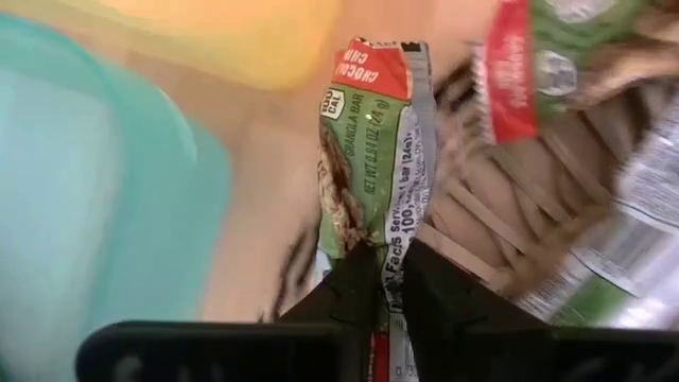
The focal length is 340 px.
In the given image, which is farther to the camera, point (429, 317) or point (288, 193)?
point (288, 193)

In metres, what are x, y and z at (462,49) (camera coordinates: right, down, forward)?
(0.039, -0.048, 0.112)

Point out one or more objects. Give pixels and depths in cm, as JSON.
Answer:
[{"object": "green granola bar", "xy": [365, 159], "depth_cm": 8.6}]

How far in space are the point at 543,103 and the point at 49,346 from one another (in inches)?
6.72

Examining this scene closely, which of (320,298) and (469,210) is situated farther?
(469,210)

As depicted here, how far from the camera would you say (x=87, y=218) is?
113 mm

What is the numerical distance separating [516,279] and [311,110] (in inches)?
3.39

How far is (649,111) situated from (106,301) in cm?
18.6

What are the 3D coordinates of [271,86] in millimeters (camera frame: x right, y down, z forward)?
(-24, -36, 113)

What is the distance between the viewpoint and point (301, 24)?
0.367 ft

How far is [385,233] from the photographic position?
8.8cm

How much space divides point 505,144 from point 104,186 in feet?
0.426

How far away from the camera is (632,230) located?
0.084 metres

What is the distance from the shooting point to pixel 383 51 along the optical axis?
87mm

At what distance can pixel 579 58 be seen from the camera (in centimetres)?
8.9

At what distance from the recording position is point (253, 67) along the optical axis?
4.41 inches

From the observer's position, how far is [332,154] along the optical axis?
0.093 metres

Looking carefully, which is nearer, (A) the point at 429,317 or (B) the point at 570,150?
(A) the point at 429,317
